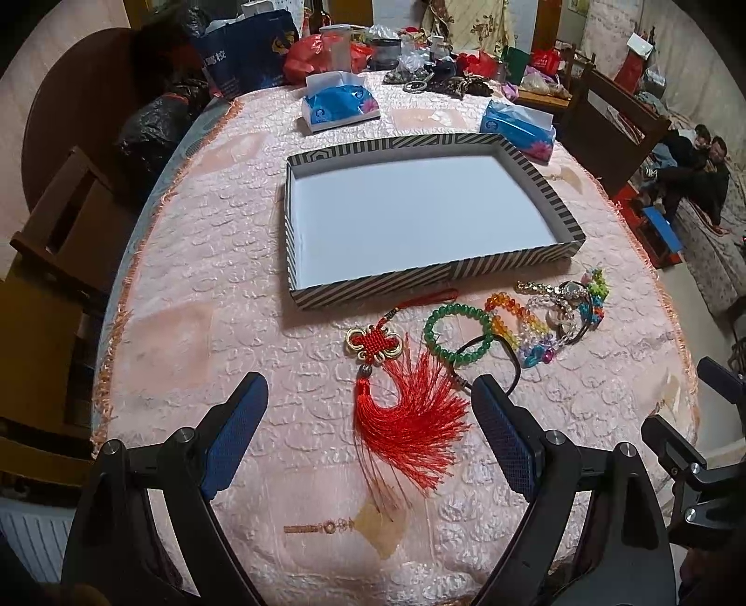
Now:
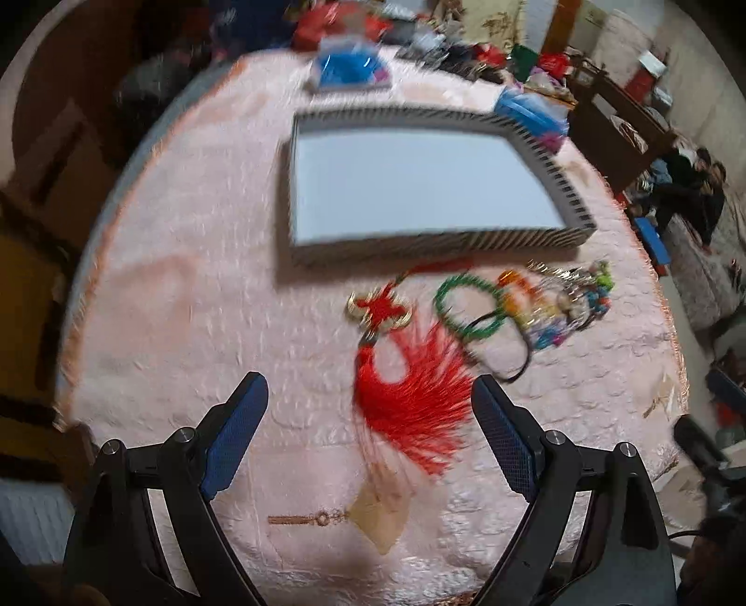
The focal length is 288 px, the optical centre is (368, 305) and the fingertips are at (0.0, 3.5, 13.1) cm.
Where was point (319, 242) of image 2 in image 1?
[317, 285]
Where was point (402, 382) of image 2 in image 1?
[395, 407]
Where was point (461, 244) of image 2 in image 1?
[448, 273]
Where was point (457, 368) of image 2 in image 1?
[447, 392]
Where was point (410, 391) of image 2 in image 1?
[403, 414]
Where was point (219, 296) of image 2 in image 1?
[234, 339]
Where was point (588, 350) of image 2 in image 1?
[581, 362]
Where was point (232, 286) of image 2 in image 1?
[244, 330]
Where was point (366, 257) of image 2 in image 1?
[360, 296]
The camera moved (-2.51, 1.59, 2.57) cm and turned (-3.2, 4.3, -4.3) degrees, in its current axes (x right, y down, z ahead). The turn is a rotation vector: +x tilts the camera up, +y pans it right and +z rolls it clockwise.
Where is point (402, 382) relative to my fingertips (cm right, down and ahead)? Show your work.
In image 1: (395, 407)
Lens distortion: small
With the camera's turn undone = (395, 407) rotated by (3.2, -4.3, 4.3) degrees = (366, 390)
Parallax in x = 366 − 402 = -36 px
Pixels from centre = 366 − 368 = -2 px
Depth = (focal length × move right − pixels from centre × move ahead) / parallax = (288 × (-2.51) − (-2) × 2.57) / (-36) = (-722.88 − (-5.14)) / (-36) = -717.74 / (-36) = 19.9 cm
Right of the camera ≈ 2.4 cm
Down from the camera ≈ 5.5 cm
From the fingertips = (right, down, depth) − fingertips = (2.4, 5.5, 19.9) − (0.0, 3.5, 13.1) = (2.4, 2.0, 6.8) cm
Would closing now pinch that exact spot? no
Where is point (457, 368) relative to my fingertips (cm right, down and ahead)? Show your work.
In image 1: (447, 392)
Lens distortion: small
With the camera's turn undone = (447, 392) rotated by (3.2, -4.3, 4.3) degrees = (417, 378)
Parallax in x = 417 − 457 = -40 px
Pixels from centre = 417 − 368 = 49 px
Depth = (focal length × move right − pixels from centre × move ahead) / parallax = (288 × (-2.51) − 49 × 2.57) / (-40) = (-722.88 − 125.93) / (-40) = -848.81 / (-40) = 21.2 cm
Right of the camera ≈ 6.9 cm
Down from the camera ≈ 4.9 cm
From the fingertips = (right, down, depth) − fingertips = (6.9, 4.9, 21.2) − (0.0, 3.5, 13.1) = (6.9, 1.4, 8.1) cm
Would closing now pinch that exact spot? no
